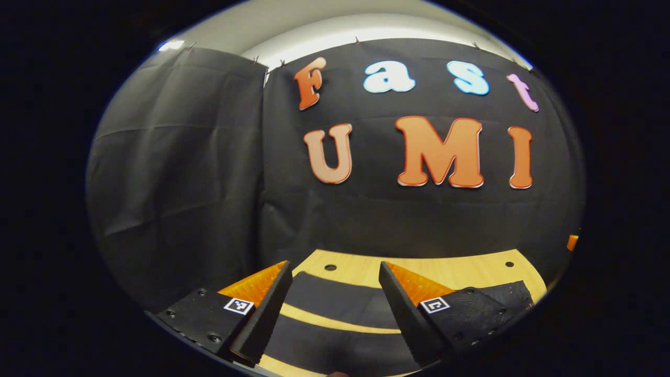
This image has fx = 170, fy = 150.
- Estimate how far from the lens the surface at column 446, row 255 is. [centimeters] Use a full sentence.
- The distance from the camera to the surface at column 446, row 255 is 60.7 cm.
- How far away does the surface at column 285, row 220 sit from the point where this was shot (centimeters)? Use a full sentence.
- Along the camera's viewing axis, the surface at column 285, row 220 is 103.1 cm out.
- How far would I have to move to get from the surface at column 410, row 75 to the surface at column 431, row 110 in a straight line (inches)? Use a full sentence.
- The Euclidean distance from the surface at column 410, row 75 to the surface at column 431, row 110 measures 8.6 in.
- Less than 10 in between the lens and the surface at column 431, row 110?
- No
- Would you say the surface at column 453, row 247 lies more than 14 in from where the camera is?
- Yes
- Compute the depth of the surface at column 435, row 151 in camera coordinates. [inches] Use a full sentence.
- The surface at column 435, row 151 has a depth from the camera of 22.1 in.
